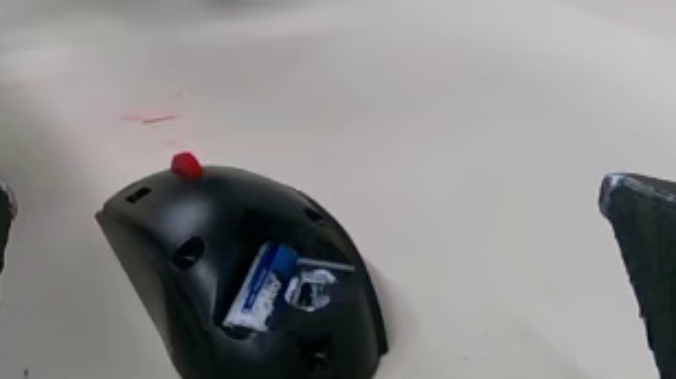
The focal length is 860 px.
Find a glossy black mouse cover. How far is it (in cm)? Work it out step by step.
Pixel: (253, 285)
Opposite edges: (161, 331), (345, 233)
Size in the image = sqrt((345 - 161)**2 + (331 - 233)**2) = 208 px
Actual size ~ 5.9 cm
Distance from the camera = focal length * actual size / size in the image = 860 * 5.9 / 208 = 24.4 cm
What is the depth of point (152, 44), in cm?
45.5
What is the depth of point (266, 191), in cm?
25.9
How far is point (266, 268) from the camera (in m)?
0.230
